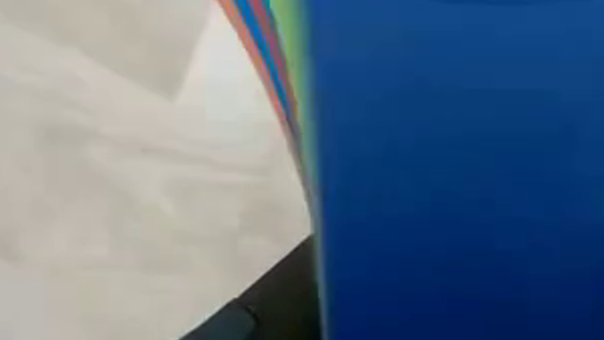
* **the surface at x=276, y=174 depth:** 265 mm
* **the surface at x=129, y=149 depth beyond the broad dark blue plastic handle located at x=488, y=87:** 214 mm
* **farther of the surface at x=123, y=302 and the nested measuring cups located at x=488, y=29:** the surface at x=123, y=302
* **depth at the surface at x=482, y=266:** 62 mm
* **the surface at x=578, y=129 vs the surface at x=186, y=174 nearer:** the surface at x=578, y=129
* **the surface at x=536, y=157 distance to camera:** 59 mm
